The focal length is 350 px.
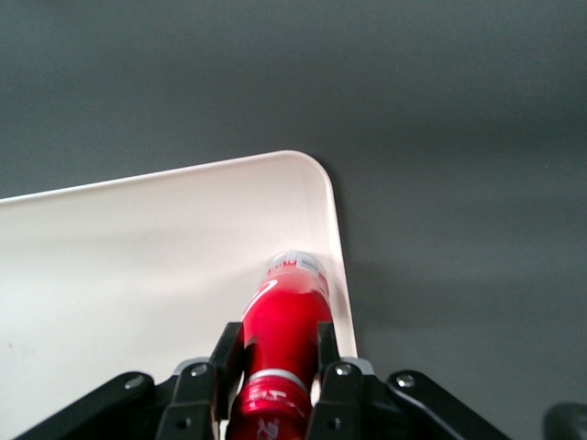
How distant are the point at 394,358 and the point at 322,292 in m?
0.144

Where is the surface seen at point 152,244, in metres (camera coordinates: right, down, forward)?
(-0.121, 0.020, 0.293)

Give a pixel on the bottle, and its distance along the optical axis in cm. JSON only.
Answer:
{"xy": [284, 317], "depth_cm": 14.7}

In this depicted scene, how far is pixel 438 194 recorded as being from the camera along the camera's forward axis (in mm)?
278

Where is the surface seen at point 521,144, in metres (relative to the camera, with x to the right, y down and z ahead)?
(0.173, -0.059, 0.271)

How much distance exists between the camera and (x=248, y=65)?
0.278m

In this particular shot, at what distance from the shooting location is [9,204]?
29.6 cm

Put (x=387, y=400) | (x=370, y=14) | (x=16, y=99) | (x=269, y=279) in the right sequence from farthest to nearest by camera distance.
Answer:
(x=16, y=99) > (x=370, y=14) > (x=269, y=279) > (x=387, y=400)

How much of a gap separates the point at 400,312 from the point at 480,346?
2.81 inches

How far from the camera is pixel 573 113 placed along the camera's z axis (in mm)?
266

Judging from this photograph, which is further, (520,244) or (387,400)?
(520,244)

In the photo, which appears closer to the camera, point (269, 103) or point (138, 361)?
point (269, 103)

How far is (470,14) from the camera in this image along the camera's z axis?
0.264 metres

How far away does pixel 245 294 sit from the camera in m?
0.293

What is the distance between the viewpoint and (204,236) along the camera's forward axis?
29.0 cm

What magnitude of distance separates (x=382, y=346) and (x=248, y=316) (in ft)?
0.560

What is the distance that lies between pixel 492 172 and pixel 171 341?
29.6 centimetres

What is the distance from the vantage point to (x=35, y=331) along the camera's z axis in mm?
305
